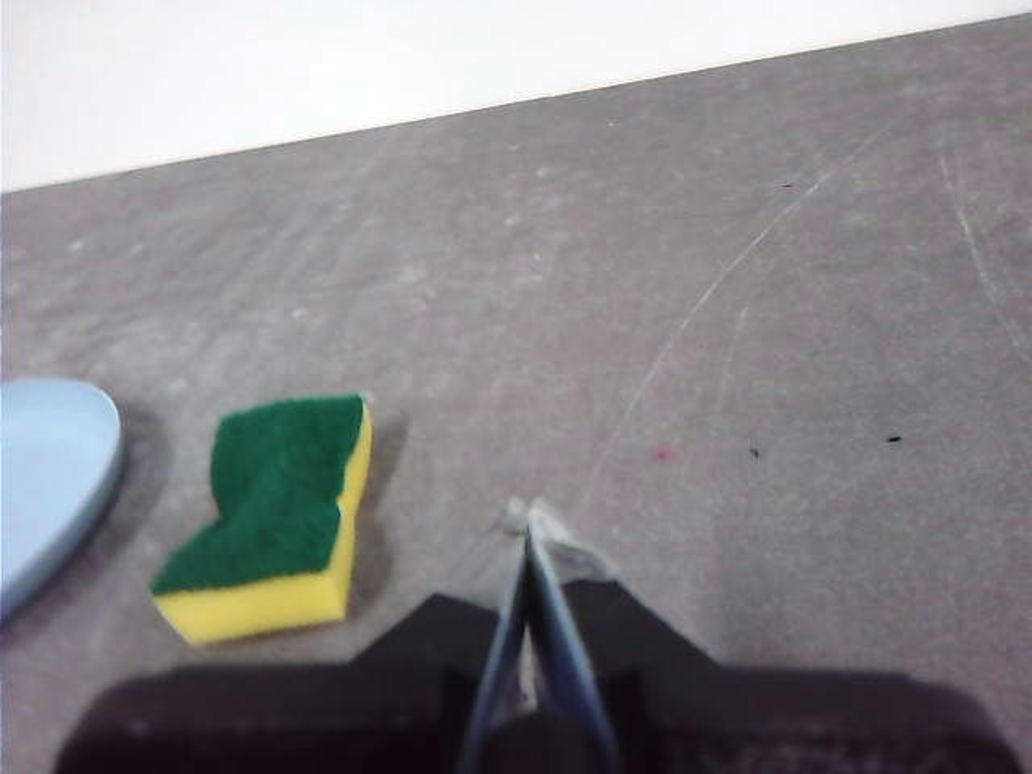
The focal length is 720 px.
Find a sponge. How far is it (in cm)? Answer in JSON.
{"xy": [266, 568], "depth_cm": 26.1}
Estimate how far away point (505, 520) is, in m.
0.301
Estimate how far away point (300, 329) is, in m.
0.463
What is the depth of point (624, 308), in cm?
40.6
